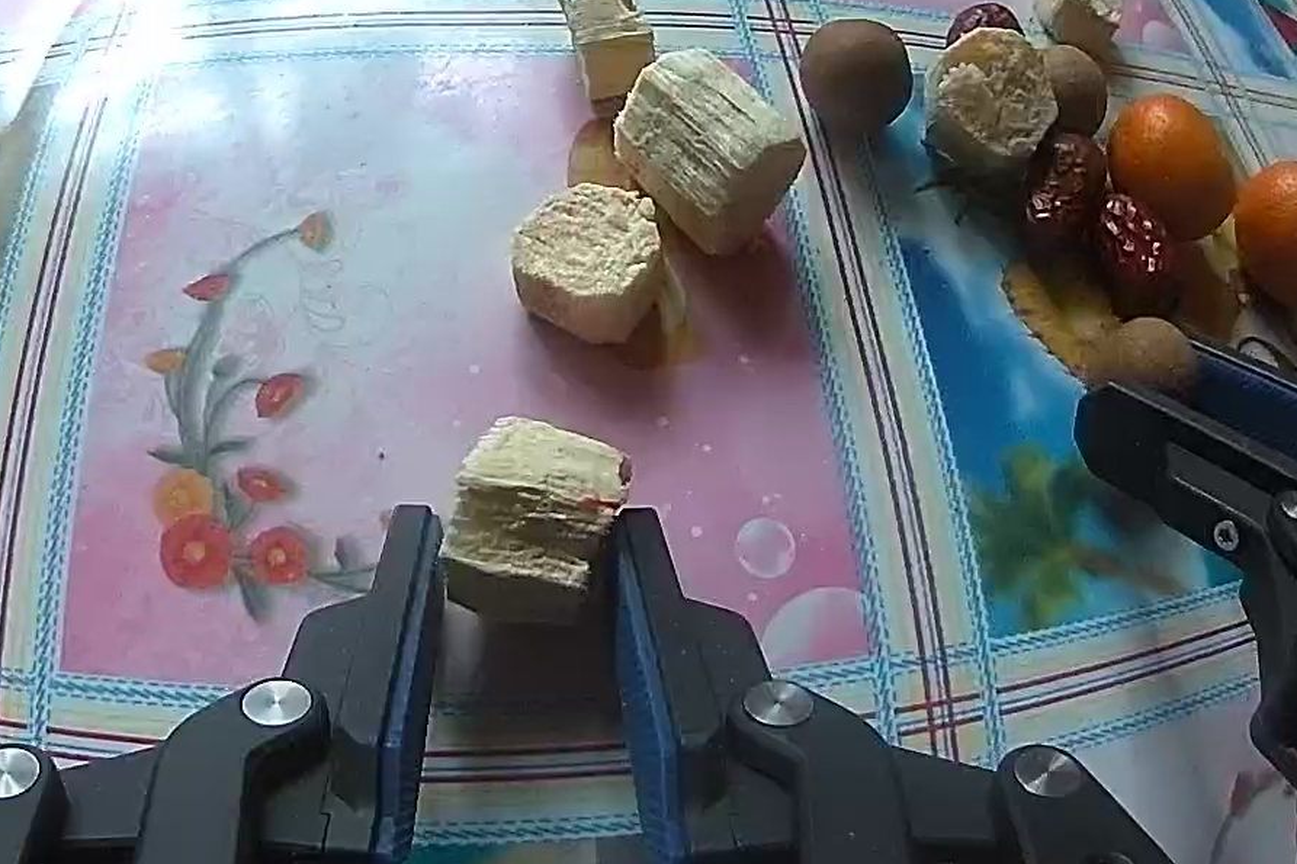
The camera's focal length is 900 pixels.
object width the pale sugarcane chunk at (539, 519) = 0.019 m
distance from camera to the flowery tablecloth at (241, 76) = 0.175 m
